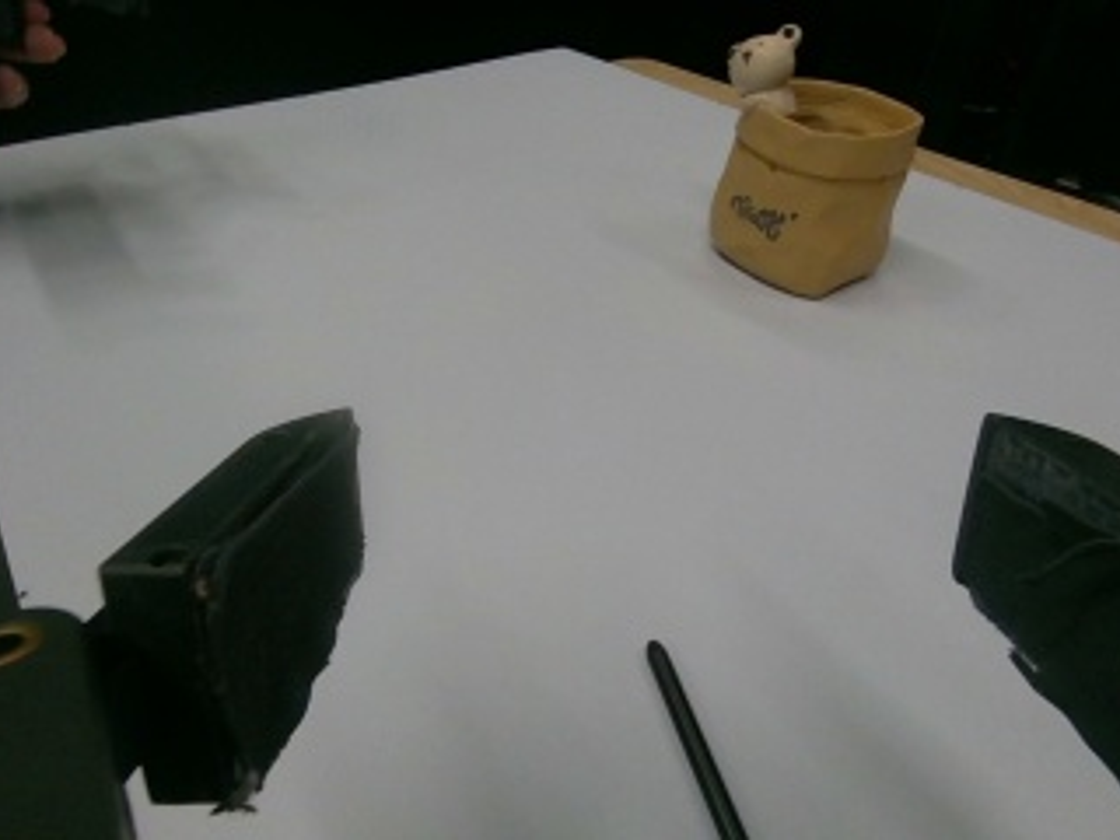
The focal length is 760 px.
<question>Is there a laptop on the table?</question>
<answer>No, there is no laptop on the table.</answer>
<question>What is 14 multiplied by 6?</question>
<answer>It is 84.</answer>
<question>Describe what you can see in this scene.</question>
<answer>A white tabletop holds a tan, sack-shaped container with a small white bear figure on its rim, and a thin dark pen-like stick lies nearer the camera. Two dark gripper jaws reach in from the left and right. The background is very dark, with part of a person's hand at the top left.</answer>
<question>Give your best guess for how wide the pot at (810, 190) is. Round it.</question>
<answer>3 inches</answer>
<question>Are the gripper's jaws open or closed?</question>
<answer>Open</answer>
